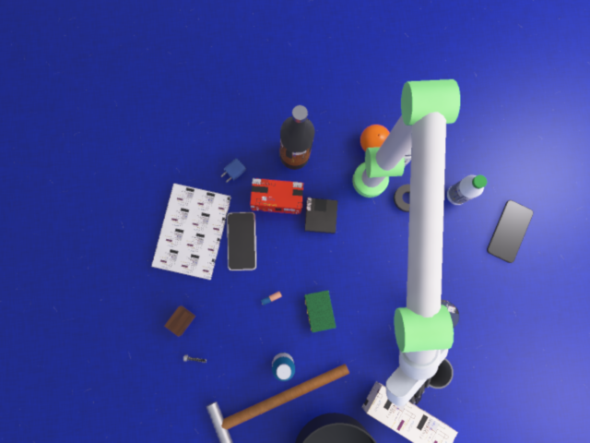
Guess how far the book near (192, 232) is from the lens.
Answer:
The book near (192, 232) sits about 1.24m away.
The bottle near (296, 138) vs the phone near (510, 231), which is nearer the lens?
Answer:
The bottle is closer.
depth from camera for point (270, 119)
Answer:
The depth is 1.31m.
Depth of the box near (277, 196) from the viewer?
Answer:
The depth is 1.20m.
